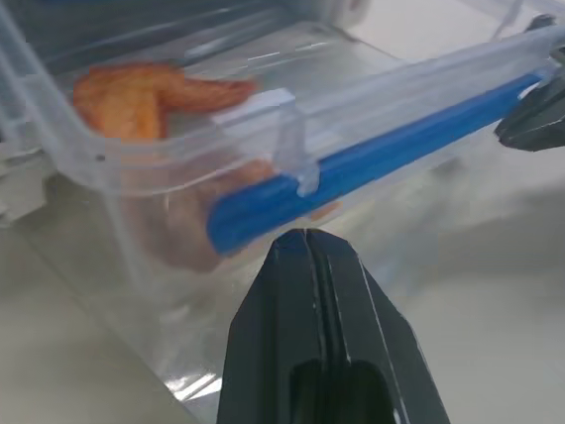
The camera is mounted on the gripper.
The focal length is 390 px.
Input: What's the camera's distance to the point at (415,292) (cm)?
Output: Roughly 17 centimeters from the viewpoint.
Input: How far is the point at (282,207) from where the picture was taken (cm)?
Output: 10 centimeters, roughly.
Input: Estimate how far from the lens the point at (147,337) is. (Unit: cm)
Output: Approximately 14 centimeters.
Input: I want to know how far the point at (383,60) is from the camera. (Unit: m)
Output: It's about 0.27 meters away.
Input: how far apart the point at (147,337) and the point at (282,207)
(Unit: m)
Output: That's roughly 0.08 meters.
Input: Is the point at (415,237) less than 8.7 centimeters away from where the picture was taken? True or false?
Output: False.
